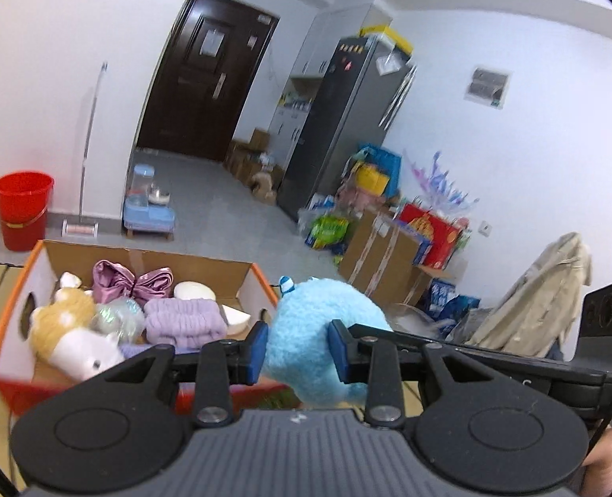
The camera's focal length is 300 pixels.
1. Report the point-to-point distance between the spot at pixel (272,203) and the pet feeder at (148,212). Roughly is fine.
~1.6 meters
2. Find the distance between the pet feeder at (148,212) and the camera. Roughly is fine.
~1.4 meters
3. Measure how far the orange-edged cardboard box at (143,256) and the fluffy light-blue plush toy at (314,327) are from each other. Roughly is fine.
~0.3 meters
4. From where this photo was taken, how far away is the spot at pixel (261,291)? Roughly is fine.
~0.4 meters
